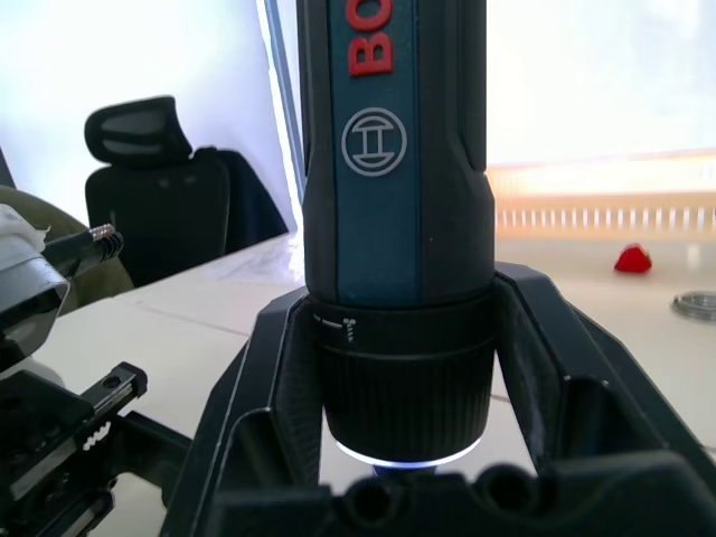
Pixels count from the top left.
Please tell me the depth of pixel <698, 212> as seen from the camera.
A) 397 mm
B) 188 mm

A

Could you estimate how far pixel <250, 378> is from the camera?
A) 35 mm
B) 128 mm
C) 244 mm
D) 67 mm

D

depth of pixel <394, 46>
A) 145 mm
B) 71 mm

B

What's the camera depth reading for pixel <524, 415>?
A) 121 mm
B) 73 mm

B

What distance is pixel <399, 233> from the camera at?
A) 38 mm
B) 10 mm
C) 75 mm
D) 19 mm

C

